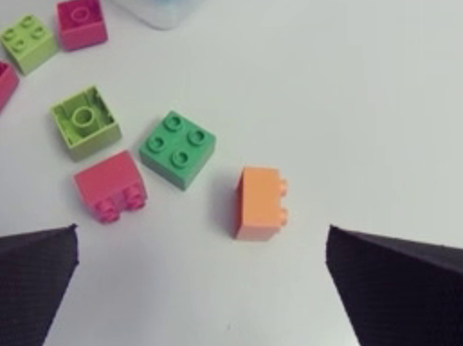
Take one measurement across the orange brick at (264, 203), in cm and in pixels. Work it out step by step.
Real span ~ 2.4 cm
Edges: (235, 202), (283, 205)
Span in pixels = sqrt((283 - 235)**2 + (205 - 202)**2) = 48 px
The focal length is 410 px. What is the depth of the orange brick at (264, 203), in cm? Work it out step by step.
Distance from the camera = focal length * real span / span in pixels = 410 * 2.4 / 48 = 20.5 cm
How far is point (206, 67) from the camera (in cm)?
27.6
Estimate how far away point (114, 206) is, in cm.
20.9
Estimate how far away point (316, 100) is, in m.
0.267
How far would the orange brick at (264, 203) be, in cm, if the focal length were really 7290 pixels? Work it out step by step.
Distance from the camera = focal length * real span / span in pixels = 7290 * 2.4 / 48 = 364.5 cm
